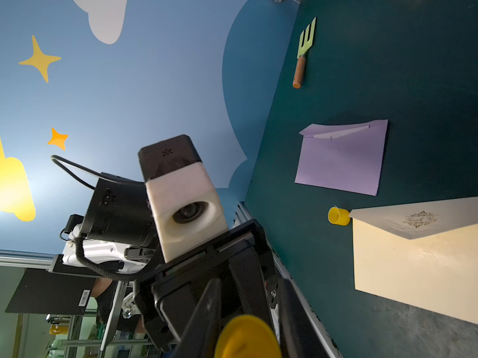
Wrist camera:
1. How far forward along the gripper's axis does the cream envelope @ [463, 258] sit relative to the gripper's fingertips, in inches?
4.0 in
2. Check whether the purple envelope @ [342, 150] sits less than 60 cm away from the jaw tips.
Yes
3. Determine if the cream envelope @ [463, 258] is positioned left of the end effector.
No
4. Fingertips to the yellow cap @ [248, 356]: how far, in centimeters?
2.8 cm
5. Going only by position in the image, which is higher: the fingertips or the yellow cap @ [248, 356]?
The fingertips
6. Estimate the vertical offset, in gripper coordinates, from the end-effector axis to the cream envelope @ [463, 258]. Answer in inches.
Down 3.5 in
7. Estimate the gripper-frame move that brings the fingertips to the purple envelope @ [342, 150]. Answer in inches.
Right 6.9 in / down 2.6 in / forward 12.5 in
